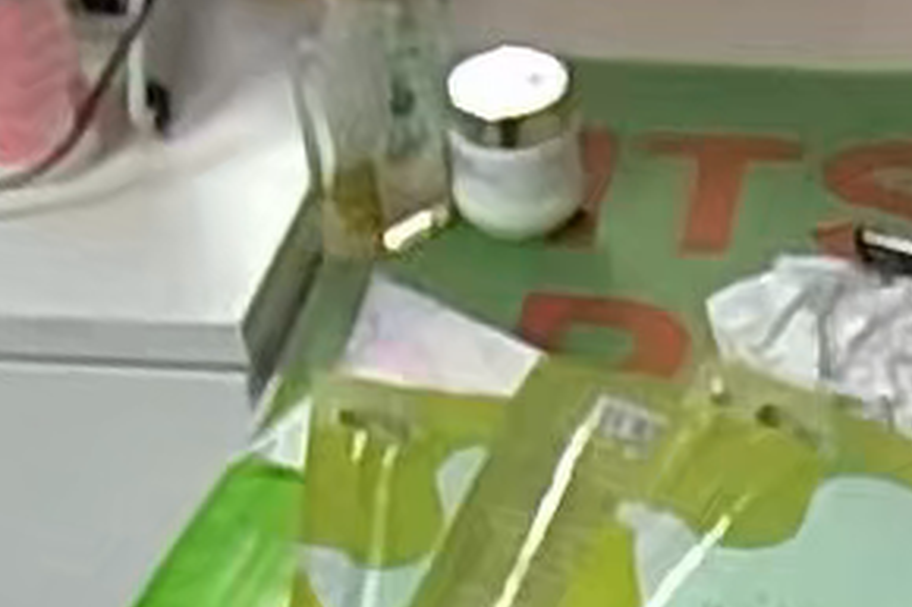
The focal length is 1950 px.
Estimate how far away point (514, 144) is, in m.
0.614
